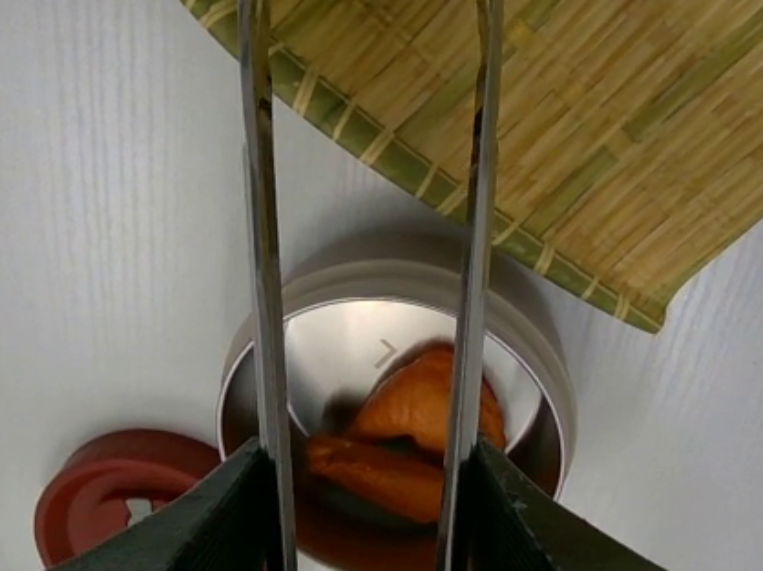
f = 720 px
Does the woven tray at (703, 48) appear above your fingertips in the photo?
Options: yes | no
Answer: yes
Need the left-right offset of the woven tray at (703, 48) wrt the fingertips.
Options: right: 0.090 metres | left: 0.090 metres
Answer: right: 0.090 metres
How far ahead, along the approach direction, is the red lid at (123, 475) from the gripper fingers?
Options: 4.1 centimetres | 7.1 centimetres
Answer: 7.1 centimetres
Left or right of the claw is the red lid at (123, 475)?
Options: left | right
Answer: left
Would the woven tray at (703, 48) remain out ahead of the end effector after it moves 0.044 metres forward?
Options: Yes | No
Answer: Yes
